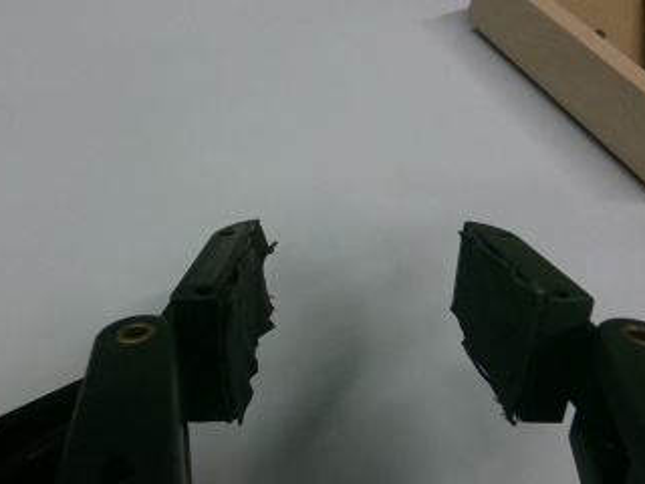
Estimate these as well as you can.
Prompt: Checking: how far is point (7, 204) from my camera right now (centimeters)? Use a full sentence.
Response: The depth of point (7, 204) is 16.1 centimeters.

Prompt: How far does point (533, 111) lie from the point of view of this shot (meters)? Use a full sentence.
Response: Looking through the camera, point (533, 111) is about 0.186 meters away.

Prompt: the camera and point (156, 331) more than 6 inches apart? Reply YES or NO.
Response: NO

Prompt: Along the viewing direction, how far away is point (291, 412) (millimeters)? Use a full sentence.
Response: The range from the camera to point (291, 412) is 125 millimeters.

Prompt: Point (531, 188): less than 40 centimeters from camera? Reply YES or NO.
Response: YES

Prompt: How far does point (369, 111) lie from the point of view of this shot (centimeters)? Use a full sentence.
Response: Point (369, 111) sits 18.6 centimeters from the camera.

